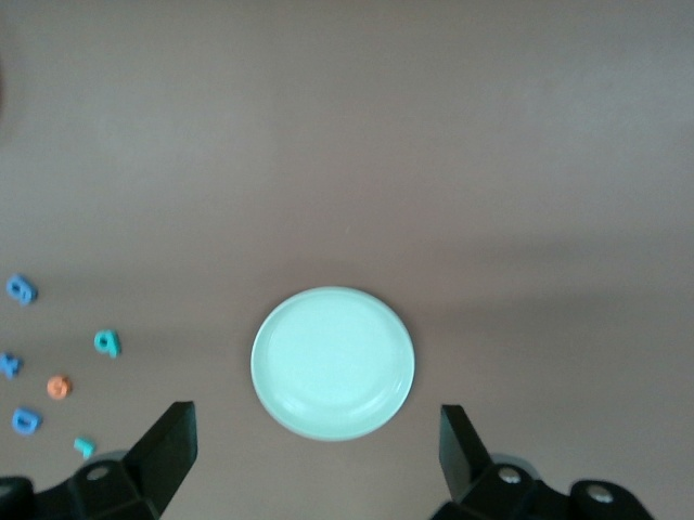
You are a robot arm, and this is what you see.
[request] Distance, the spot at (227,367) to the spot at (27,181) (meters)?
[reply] 0.327 meters.
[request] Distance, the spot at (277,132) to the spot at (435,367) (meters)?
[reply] 0.346 meters.
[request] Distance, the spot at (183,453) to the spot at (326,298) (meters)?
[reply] 0.374 meters.
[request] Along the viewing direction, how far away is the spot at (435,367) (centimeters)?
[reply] 53.4 centimeters.
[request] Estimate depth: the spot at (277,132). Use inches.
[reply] 18.8 inches.
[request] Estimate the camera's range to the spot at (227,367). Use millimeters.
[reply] 540 millimeters.
